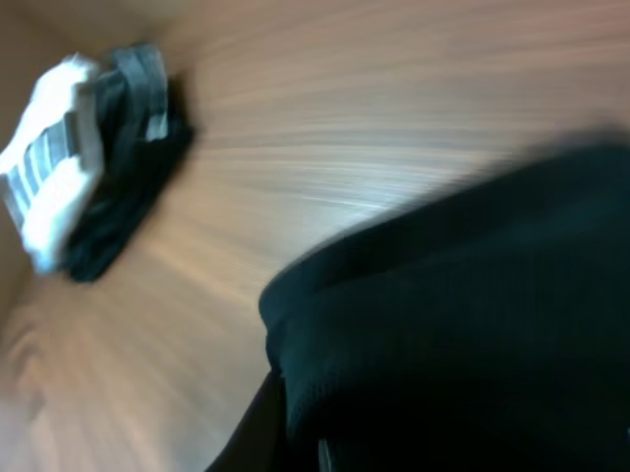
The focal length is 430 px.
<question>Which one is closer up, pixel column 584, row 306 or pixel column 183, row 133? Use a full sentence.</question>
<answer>Of pixel column 584, row 306 and pixel column 183, row 133, the one in front from the camera's view is pixel column 584, row 306.</answer>
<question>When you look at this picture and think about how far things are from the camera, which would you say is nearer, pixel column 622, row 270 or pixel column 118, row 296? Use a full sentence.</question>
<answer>Between pixel column 622, row 270 and pixel column 118, row 296, the one more in the foreground is pixel column 622, row 270.</answer>
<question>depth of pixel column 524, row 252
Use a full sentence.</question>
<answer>The distance from the camera to pixel column 524, row 252 is 0.195 meters.</answer>
